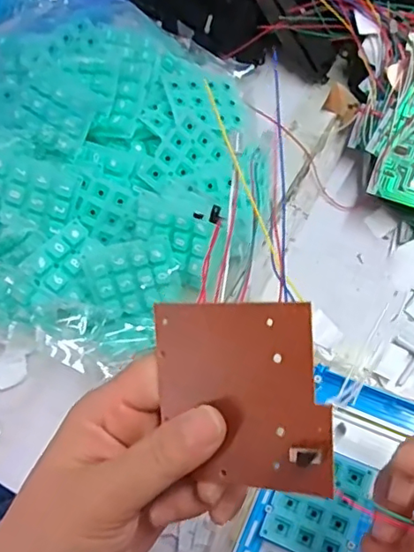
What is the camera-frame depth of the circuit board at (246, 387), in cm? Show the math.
Edge pixels: (243, 302), (243, 486)
Real span across the view: about 7.2 cm
Span in pixels = 486 - 302 = 184 px
Focal length: about 540 px
Distance from the camera = focal length * real span / span in pixels = 540 * 7.2 / 184 = 21.1 cm
